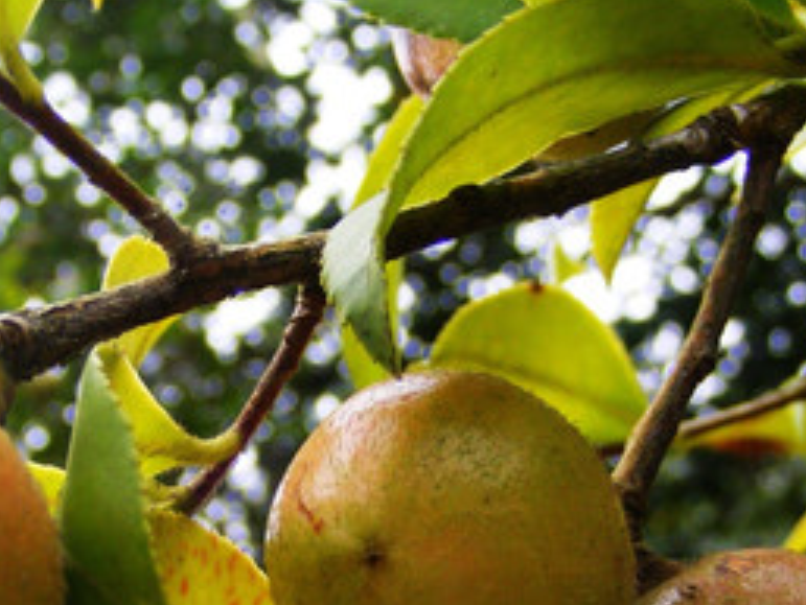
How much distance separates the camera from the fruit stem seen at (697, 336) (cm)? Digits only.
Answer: 22.5
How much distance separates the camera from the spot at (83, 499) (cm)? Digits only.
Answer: 17.1
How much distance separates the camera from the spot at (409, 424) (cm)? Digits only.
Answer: 18.9
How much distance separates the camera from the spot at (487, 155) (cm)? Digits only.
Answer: 19.1
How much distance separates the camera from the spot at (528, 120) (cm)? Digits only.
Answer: 19.1
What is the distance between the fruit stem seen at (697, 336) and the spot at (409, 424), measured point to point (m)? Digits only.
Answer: 0.050
